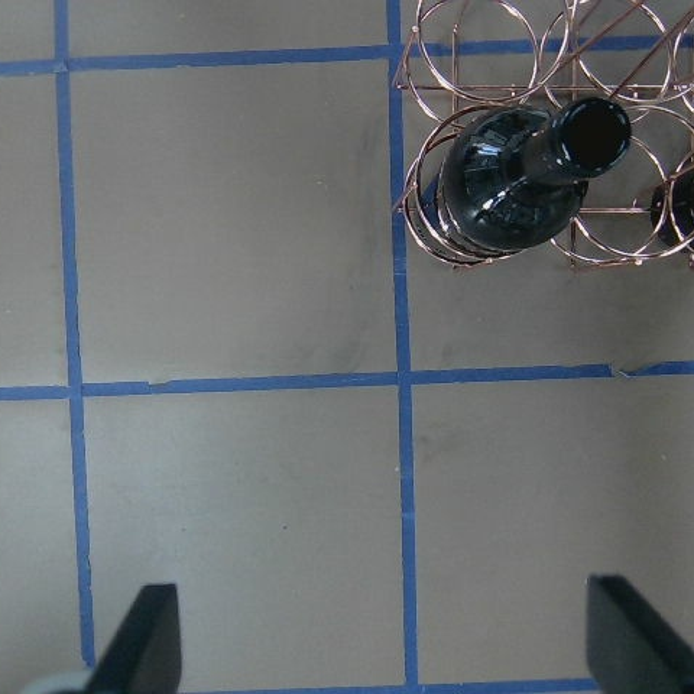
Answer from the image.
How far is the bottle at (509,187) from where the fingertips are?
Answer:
8.3 inches
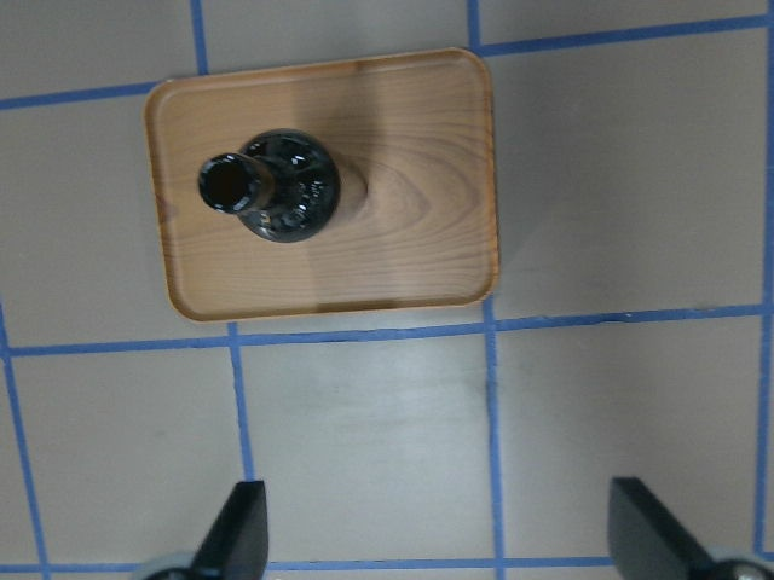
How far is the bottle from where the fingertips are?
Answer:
9.4 inches
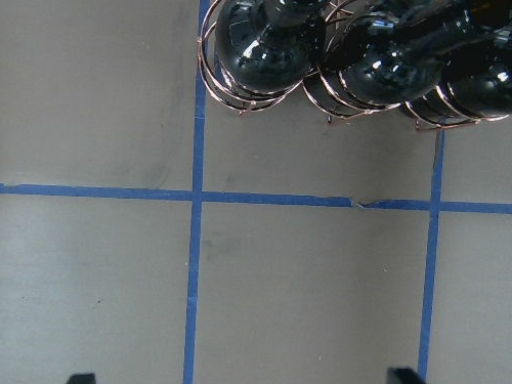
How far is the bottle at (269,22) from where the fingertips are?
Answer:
7.5 inches
